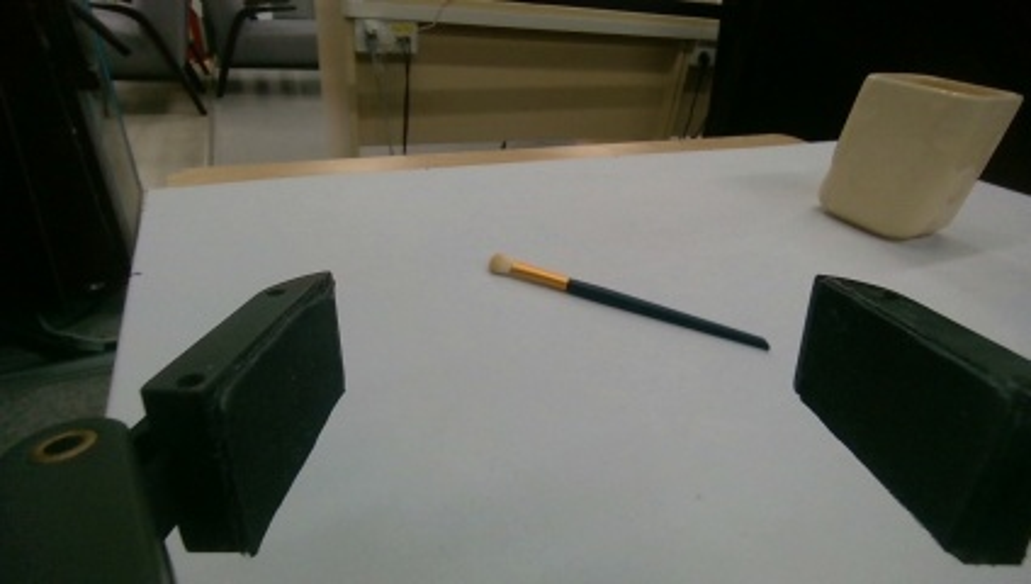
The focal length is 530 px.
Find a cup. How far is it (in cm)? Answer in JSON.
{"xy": [930, 122], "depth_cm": 37.1}
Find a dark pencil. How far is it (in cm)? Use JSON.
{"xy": [506, 266], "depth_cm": 30.9}
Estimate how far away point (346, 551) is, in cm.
15.6
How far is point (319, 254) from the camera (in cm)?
30.8
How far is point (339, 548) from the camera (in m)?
0.156
